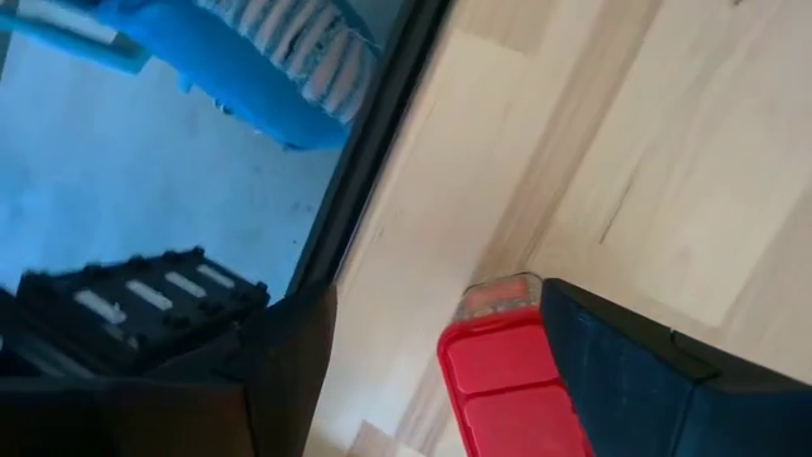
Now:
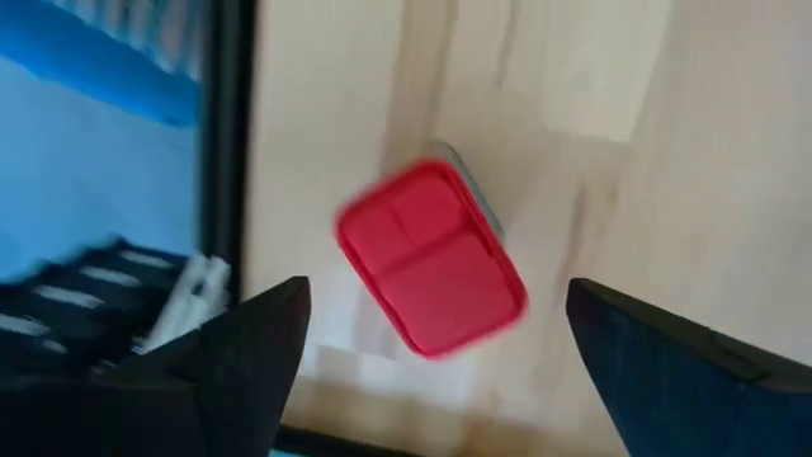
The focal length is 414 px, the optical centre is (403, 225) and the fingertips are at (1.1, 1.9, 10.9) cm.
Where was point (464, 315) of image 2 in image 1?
out of view
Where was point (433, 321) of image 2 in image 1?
[502, 452]
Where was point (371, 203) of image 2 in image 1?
[480, 332]
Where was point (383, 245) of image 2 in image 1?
[479, 372]
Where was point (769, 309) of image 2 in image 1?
out of view
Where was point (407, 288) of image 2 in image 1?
[488, 415]
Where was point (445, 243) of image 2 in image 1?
[536, 388]
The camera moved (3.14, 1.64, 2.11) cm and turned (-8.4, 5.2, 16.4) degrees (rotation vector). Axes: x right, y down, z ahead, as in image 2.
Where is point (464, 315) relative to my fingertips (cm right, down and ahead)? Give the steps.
In image 1: out of view, so can't triangulate
Depth by eye ≈ 14.1 cm
Right of the camera = (x - centre x) × depth / focal length = (464 - 403) × 14.1 / 414 = 2.1 cm
Down from the camera = (y - centre y) × depth / focal length = (315 - 225) × 14.1 / 414 = 3.1 cm
Offset = (right, down, depth) - fingertips = (2.1, 3.1, 14.1) - (1.1, 1.9, 10.9) = (1.0, 1.2, 3.2) cm
If I closed now, would that point be between the fingertips? no
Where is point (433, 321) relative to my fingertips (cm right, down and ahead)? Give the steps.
In image 1: (502, 452)
Lens distortion: small
Corrected for the turn = (502, 452) rotated by (8.4, -5.2, -16.4) degrees = (505, 347)
Shift in x = 505 - 433 = 72 px
Pixels from centre = 505 - 403 = 102 px
Depth = (focal length × move right - pixels from centre × move ahead) / shift = (414 × 3.14 - 102 × 2.11) / 72 = (1299.96 - 215.22) / 72 = 1084.74 / 72 = 15.1 cm
Right of the camera = (x - centre x) × depth / focal length = (433 - 403) × 15.1 / 414 = 1.1 cm
Down from the camera = (y - centre y) × depth / focal length = (321 - 225) × 15.1 / 414 = 3.5 cm
Offset = (right, down, depth) - fingertips = (1.1, 3.5, 15.1) - (1.1, 1.9, 10.9) = (0.0, 1.6, 4.2) cm
If I closed now, would that point be between the fingertips? no
